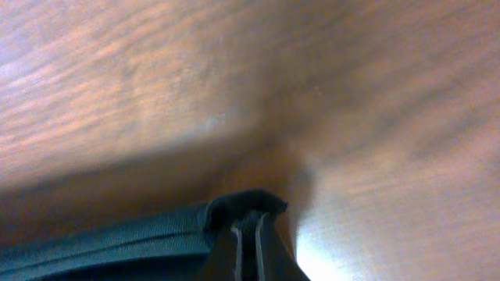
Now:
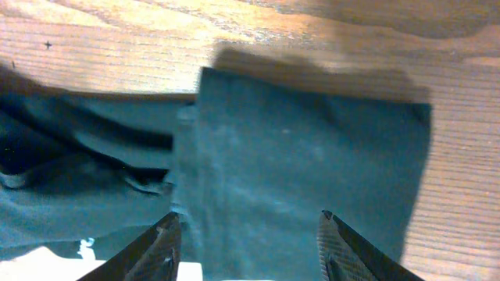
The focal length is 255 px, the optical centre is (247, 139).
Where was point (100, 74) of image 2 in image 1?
out of view
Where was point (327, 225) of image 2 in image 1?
on the gripper
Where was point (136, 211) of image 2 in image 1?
out of view
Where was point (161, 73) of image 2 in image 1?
out of view
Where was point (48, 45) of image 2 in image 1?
out of view
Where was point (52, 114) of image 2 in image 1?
out of view
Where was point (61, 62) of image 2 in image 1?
out of view
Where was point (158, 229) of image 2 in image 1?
on the gripper
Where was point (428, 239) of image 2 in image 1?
out of view
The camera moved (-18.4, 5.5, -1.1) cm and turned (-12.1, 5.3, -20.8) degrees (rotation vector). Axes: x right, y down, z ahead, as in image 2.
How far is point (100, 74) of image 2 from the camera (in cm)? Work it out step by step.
In image 1: out of view, so can't triangulate
Depth by eye ≈ 19.8 cm
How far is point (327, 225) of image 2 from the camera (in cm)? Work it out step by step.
In image 1: it moves with the camera, so can't triangulate
Depth by eye ≈ 8.5 cm
